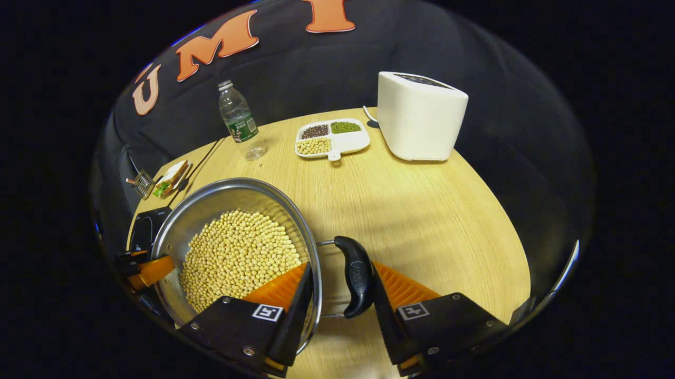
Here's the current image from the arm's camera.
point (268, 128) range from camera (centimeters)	46
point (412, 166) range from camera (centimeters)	26
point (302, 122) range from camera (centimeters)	44
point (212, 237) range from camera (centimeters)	20
